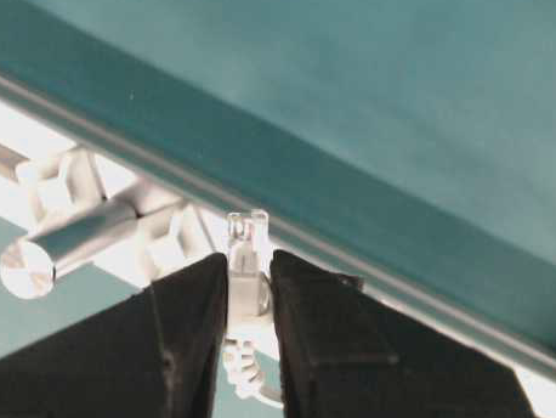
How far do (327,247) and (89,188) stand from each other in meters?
0.066

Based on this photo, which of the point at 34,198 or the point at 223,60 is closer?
the point at 34,198

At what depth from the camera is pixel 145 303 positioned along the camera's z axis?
0.351 ft

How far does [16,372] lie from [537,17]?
6.76 inches

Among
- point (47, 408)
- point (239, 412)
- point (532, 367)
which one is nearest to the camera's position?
point (47, 408)

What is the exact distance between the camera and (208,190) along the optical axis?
0.214 meters

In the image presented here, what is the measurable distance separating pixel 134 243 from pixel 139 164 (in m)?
0.021

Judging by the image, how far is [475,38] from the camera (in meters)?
0.212

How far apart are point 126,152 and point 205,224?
0.033 meters

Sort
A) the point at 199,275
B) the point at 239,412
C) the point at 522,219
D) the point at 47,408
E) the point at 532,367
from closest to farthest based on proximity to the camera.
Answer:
the point at 47,408 → the point at 199,275 → the point at 532,367 → the point at 522,219 → the point at 239,412

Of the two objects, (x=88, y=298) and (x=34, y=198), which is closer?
(x=34, y=198)

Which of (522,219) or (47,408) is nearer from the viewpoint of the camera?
(47,408)

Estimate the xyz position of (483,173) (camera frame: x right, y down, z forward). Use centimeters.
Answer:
(5.6, -1.0, 21.7)

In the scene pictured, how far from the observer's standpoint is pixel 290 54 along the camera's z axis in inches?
8.69

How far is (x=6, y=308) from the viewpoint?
0.247 metres

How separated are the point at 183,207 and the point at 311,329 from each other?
102 millimetres

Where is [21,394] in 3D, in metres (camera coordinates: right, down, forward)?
(-0.026, 0.019, 0.078)

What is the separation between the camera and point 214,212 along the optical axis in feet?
0.656

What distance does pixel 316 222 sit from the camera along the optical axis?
0.226m

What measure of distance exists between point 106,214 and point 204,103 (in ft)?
0.175

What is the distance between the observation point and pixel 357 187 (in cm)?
22.3

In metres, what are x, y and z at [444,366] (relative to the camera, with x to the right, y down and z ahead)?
(0.019, 0.018, 0.089)

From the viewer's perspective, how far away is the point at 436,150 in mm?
218
